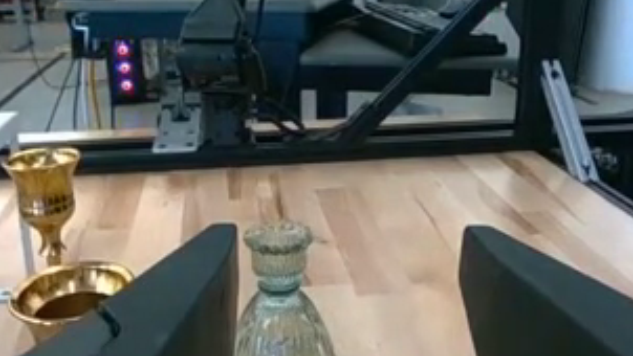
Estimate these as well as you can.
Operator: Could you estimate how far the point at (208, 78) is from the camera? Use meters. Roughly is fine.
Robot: approx. 0.74m
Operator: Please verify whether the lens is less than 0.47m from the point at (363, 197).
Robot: nope
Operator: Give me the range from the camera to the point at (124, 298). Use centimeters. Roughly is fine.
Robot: approx. 8cm
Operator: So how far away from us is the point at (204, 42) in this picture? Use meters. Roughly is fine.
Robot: approx. 0.72m
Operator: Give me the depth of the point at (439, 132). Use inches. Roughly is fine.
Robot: approx. 33in
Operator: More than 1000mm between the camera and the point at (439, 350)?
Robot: nope
